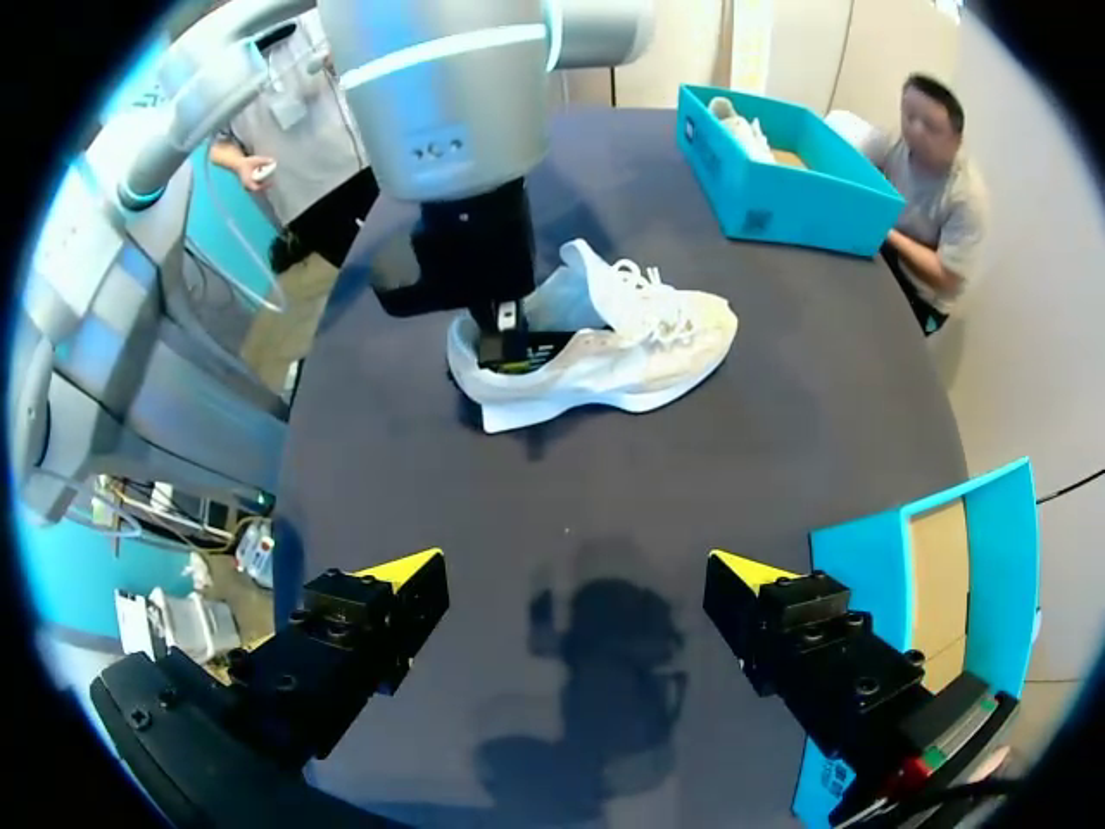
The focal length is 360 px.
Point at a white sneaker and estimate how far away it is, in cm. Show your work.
Pixel: (631, 361)
Opposite edges: (480, 408), (674, 288)
Size in the image = sqrt((674 - 480)**2 + (408 - 288)**2) = 228 px
True size ~ 21.5 cm
Distance from the camera = focal length * true size / size in the image = 360 * 21.5 / 228 = 33.9 cm
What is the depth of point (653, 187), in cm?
50.4
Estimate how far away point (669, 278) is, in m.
0.425
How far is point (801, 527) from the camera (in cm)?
30.6
